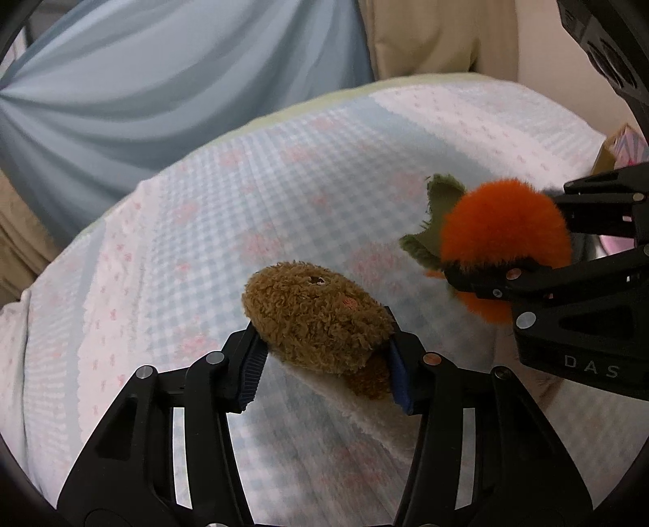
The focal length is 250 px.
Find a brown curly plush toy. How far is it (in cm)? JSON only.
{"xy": [316, 320], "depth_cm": 9.6}
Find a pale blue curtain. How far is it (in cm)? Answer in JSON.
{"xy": [162, 81], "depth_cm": 40.3}
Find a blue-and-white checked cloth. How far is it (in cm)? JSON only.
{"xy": [227, 211], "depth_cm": 26.2}
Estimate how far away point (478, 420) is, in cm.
6.0
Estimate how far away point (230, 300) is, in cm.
18.9
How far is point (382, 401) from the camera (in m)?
0.096
